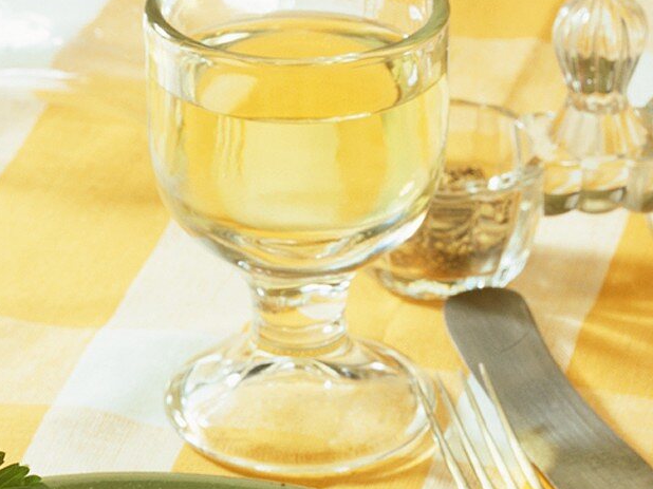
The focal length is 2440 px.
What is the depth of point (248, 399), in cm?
73.2
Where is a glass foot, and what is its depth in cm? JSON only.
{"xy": [298, 408], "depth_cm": 73.1}
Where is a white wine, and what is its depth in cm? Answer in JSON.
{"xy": [298, 142], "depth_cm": 65.8}
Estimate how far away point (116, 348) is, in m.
0.771
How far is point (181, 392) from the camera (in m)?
0.741
